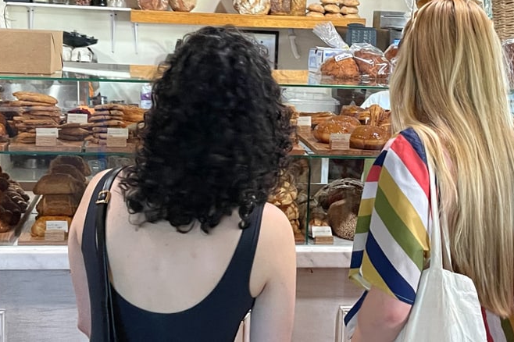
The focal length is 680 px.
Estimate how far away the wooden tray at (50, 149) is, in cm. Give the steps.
Edge pixels: (8, 146), (85, 146)
Actual size: about 21.2 cm
Apparent size = 85 - 8 = 77 px
Distance from the camera = focal length * actual size / apparent size = 680 * 21.2 / 77 = 187.2 cm
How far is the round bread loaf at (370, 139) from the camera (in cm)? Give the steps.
Edge pixels: (350, 135), (389, 138)
Actual size: about 11.3 cm
Apparent size = sqrt((389 - 350)^2 + (138 - 135)^2) = 39 px
Distance from the camera = focal length * actual size / apparent size = 680 * 11.3 / 39 = 197.0 cm
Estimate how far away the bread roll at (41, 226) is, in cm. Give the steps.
Edge pixels: (31, 226), (70, 225)
Actual size: about 10.8 cm
Apparent size = sqrt((70 - 31)^2 + (226 - 225)^2) = 39 px
Distance from the camera = focal length * actual size / apparent size = 680 * 10.8 / 39 = 188.3 cm
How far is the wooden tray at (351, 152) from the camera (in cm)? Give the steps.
Edge pixels: (297, 131), (378, 154)
Actual size: about 23.9 cm
Apparent size = sqrt((378 - 297)^2 + (154 - 131)^2) = 84 px
Distance from the camera = focal length * actual size / apparent size = 680 * 23.9 / 84 = 193.5 cm
